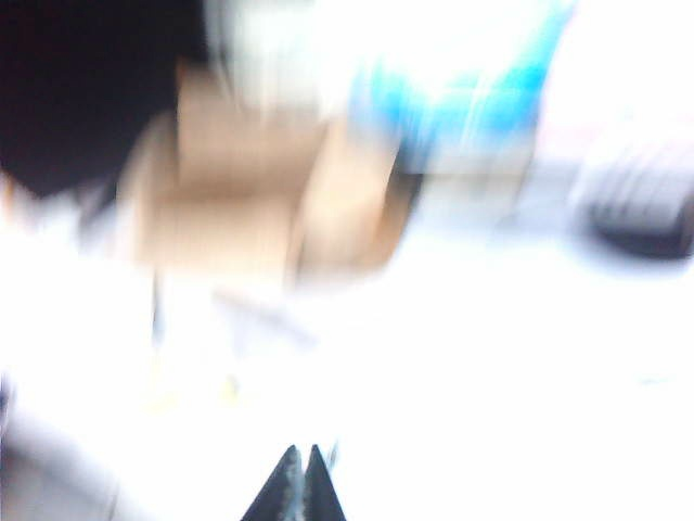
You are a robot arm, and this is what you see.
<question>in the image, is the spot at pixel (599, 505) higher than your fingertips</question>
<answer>No.</answer>
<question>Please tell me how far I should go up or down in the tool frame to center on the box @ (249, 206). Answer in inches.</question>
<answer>For the arm to point straight at the box @ (249, 206), its up/down shift in gripper coordinates is 3.2 in down.</answer>
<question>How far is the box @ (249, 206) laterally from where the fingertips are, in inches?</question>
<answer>Measured sideways from the fingers, the position of the box @ (249, 206) is 3.0 in left.</answer>
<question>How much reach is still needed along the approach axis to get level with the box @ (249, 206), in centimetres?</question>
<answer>Moving straight along its axis, the tool tip reaches the level of the box @ (249, 206) after 27.7 cm.</answer>
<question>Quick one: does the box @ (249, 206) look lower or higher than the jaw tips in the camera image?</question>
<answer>The box @ (249, 206) is higher in the camera image.</answer>
